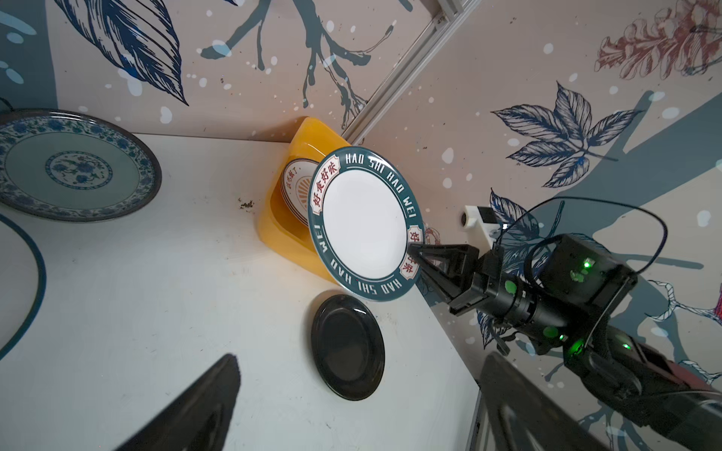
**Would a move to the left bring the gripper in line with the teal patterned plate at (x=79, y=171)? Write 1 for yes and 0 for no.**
1

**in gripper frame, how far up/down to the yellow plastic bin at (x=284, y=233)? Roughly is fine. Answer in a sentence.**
The up/down move of the end effector in its own frame that lines it up with the yellow plastic bin at (x=284, y=233) is 95 mm down.

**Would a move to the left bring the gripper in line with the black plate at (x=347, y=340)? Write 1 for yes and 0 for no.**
1

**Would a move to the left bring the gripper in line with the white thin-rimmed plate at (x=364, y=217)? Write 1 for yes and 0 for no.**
0

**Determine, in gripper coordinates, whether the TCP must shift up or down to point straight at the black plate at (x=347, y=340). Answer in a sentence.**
In the gripper's frame, the vertical direction toward the black plate at (x=347, y=340) is down.

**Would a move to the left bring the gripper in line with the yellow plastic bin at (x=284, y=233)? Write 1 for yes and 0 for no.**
1

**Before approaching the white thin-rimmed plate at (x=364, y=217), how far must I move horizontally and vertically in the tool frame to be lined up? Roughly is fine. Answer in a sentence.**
To line the gripper up with the white thin-rimmed plate at (x=364, y=217) in its own frame, it should move 11 mm right and 53 mm down.

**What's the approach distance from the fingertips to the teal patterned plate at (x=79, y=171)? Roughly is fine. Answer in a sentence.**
The approach-axis offset between the TCP and the teal patterned plate at (x=79, y=171) is 235 mm.

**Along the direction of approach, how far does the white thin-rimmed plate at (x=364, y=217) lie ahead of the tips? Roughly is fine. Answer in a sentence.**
Depth-wise, along the approach, the white thin-rimmed plate at (x=364, y=217) lies in front of the fingers by 228 mm.

